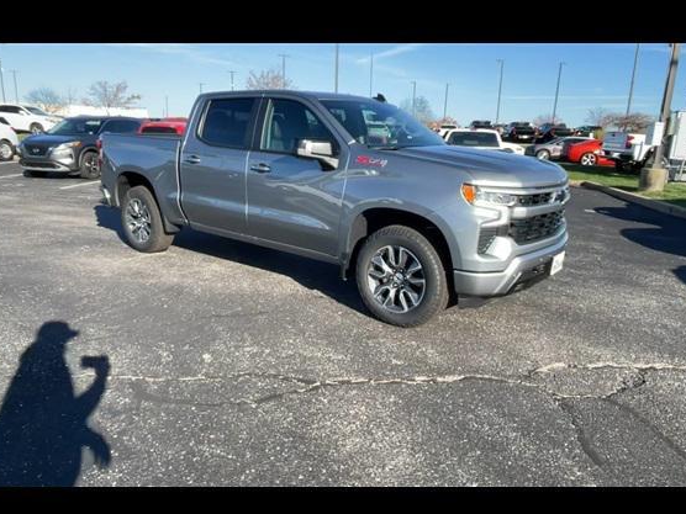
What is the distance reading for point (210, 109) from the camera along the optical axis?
17.8 ft

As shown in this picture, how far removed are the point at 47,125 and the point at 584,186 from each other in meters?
27.5

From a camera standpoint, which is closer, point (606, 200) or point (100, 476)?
point (100, 476)

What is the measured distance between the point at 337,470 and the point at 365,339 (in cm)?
155

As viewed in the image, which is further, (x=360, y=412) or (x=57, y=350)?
(x=57, y=350)

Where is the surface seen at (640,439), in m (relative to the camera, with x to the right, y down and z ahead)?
(1.62, 0.99, 2.66)

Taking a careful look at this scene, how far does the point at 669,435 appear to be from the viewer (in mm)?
2706

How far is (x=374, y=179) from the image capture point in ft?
13.2

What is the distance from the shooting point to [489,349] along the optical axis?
372cm

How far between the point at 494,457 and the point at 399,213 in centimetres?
212

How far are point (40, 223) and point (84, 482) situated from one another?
6973 mm

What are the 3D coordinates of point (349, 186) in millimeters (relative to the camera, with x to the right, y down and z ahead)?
(57, -594, 4140)

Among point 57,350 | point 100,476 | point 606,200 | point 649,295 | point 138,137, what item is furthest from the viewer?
point 606,200

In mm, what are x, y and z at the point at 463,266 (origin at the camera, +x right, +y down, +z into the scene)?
(897, 74, 3651)

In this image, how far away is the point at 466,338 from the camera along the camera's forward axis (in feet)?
12.8

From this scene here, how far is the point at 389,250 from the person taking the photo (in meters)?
4.03

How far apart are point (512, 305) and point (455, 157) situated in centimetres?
160

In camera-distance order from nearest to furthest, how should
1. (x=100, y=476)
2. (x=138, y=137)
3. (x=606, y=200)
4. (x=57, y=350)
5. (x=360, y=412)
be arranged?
(x=100, y=476), (x=360, y=412), (x=57, y=350), (x=138, y=137), (x=606, y=200)

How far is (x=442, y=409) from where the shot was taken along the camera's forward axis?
2.90m

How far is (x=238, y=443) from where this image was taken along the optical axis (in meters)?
2.53

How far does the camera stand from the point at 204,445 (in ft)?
8.21

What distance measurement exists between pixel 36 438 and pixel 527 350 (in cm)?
324

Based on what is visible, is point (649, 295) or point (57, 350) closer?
point (57, 350)
